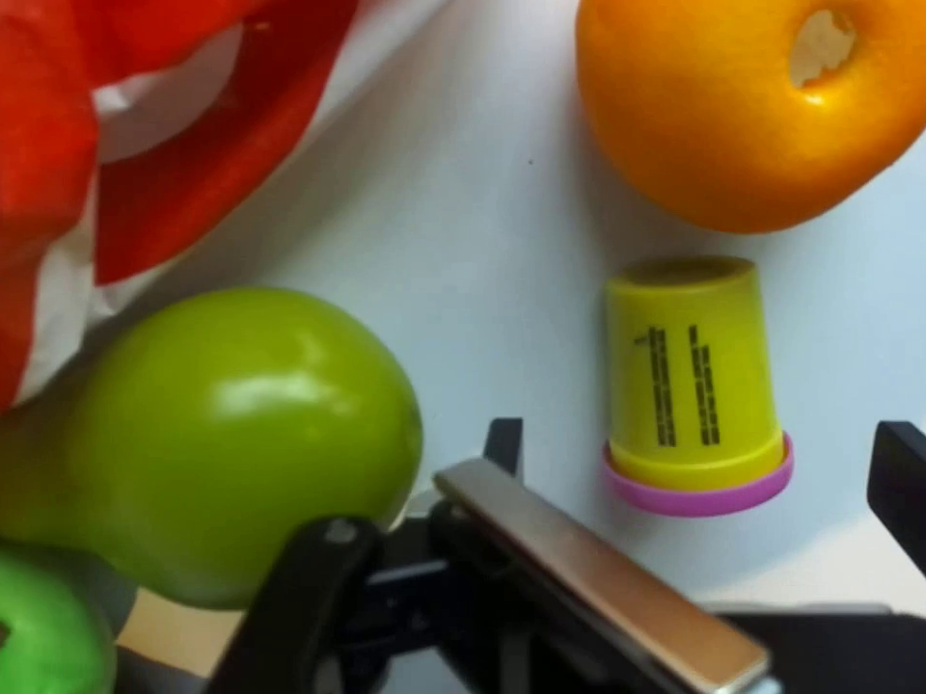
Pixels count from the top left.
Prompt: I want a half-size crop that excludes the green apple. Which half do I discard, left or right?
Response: left

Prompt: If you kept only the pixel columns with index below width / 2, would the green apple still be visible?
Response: yes

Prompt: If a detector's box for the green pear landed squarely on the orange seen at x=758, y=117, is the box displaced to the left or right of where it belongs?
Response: right

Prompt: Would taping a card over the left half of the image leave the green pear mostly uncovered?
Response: no

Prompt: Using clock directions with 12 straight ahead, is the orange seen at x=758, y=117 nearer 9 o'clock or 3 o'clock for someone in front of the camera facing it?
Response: 9 o'clock

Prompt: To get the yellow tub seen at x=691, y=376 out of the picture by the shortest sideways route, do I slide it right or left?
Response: right

